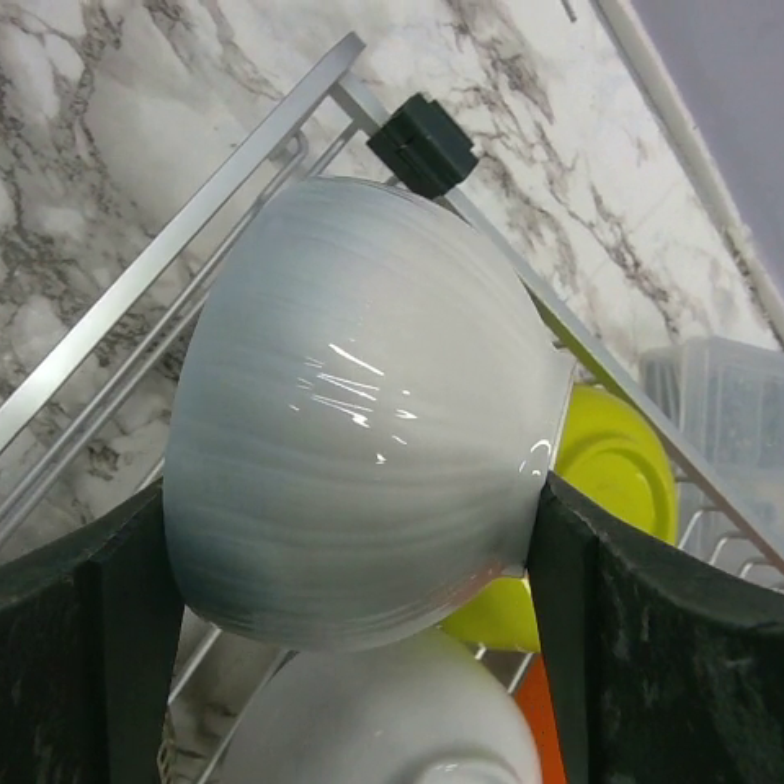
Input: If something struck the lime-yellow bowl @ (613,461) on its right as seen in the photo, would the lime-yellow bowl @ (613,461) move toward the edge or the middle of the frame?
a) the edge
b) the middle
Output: b
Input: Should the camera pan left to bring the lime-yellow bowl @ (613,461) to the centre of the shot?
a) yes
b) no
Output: b
